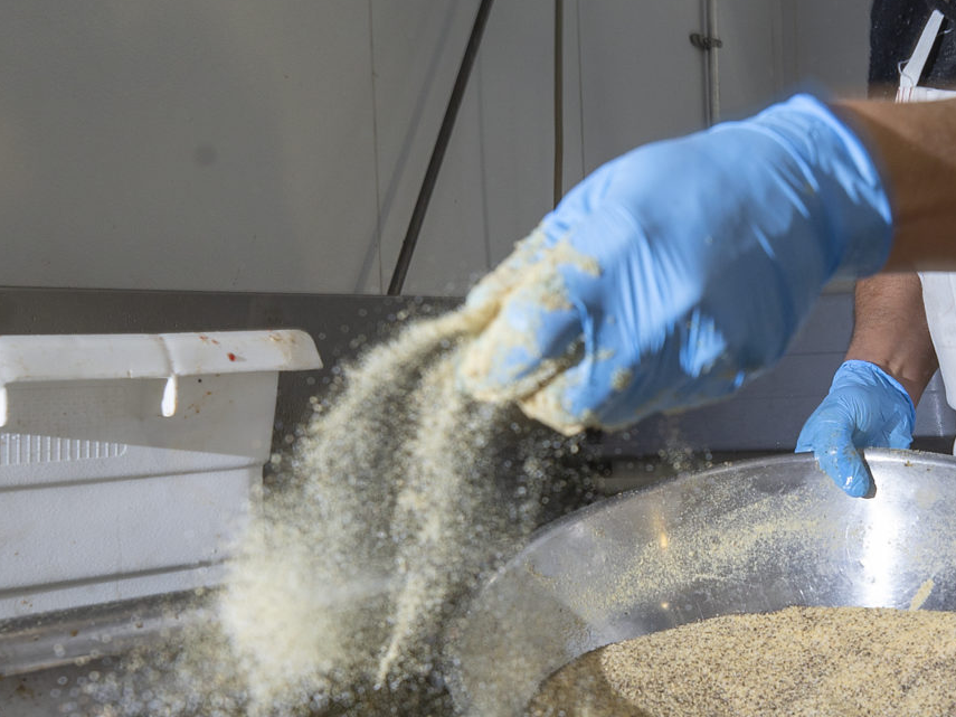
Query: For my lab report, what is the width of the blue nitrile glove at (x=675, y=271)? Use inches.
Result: 4.6 in.
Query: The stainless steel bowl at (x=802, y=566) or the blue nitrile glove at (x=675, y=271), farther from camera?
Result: The stainless steel bowl.
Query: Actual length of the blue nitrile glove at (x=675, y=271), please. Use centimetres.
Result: 21.2 cm.
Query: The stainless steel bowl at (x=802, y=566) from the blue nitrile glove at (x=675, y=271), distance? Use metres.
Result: 0.644 m.
